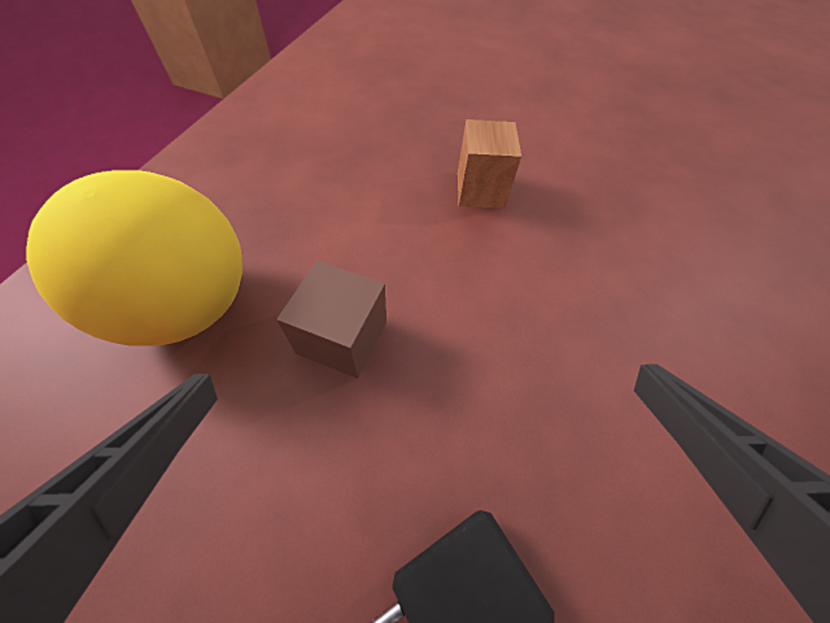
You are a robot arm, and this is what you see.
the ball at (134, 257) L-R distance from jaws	91 mm to the left
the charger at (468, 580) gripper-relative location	14 mm to the right, 66 mm down, 11 mm back
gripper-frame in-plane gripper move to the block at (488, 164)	35 mm to the right, 43 mm up
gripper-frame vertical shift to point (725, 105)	76 mm up
